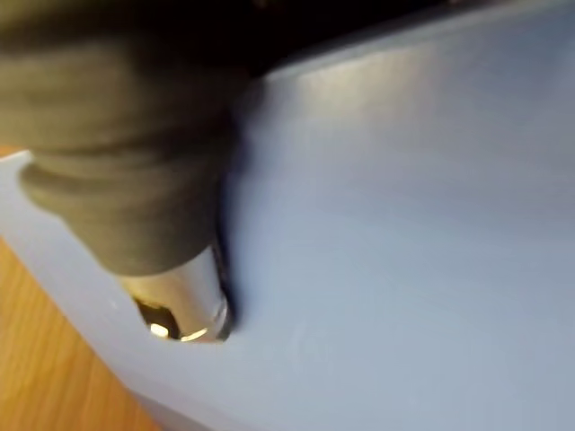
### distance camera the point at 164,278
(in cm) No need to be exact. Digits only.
13

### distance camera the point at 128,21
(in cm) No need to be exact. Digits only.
8

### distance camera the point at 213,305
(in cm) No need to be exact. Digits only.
15

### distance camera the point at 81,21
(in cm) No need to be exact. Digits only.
6

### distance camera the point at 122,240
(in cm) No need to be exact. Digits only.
11

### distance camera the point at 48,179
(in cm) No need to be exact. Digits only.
10

